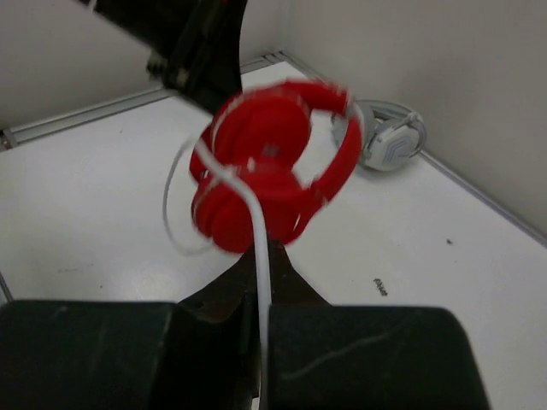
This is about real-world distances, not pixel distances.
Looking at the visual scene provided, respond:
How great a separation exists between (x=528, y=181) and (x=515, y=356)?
0.323m

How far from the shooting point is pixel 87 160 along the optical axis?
1.802 feet

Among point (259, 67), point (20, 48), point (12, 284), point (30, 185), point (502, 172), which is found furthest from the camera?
point (259, 67)

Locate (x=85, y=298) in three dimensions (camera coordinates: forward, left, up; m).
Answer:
(0.411, 0.243, -0.119)

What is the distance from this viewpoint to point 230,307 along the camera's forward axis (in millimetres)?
74

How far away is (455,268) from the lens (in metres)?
0.530

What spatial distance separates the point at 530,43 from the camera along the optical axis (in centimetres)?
51.8

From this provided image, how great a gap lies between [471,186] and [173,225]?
1.866 feet

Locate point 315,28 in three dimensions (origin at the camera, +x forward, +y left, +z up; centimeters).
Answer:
(81.7, -8.5, 42.7)

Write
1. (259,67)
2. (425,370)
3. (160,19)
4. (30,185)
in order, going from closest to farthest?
(425,370)
(160,19)
(30,185)
(259,67)

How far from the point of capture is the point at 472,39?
0.574 metres

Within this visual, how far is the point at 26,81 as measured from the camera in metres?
0.578

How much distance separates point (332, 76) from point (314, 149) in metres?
0.296

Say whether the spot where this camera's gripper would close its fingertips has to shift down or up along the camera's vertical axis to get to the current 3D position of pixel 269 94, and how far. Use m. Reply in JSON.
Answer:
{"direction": "up", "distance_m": 0.109}

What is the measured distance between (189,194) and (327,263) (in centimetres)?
24.3

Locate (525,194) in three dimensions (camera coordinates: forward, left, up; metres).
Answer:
(0.622, -0.458, 0.016)

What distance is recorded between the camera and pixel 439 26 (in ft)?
1.977

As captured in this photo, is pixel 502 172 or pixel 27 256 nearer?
pixel 27 256

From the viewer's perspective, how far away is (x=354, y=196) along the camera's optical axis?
59.3cm

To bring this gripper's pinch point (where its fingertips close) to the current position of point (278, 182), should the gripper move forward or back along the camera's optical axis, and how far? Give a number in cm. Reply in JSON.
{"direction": "forward", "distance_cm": 11.9}

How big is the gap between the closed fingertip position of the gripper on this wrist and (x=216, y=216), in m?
0.122

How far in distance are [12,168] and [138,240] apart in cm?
24.2

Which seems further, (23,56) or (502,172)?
(502,172)

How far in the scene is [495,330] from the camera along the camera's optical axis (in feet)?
1.546

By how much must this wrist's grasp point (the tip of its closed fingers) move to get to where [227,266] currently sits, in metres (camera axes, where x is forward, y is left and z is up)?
(0.321, 0.069, -0.070)

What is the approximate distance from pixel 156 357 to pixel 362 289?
1.579 feet

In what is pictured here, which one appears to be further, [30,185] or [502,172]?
[502,172]
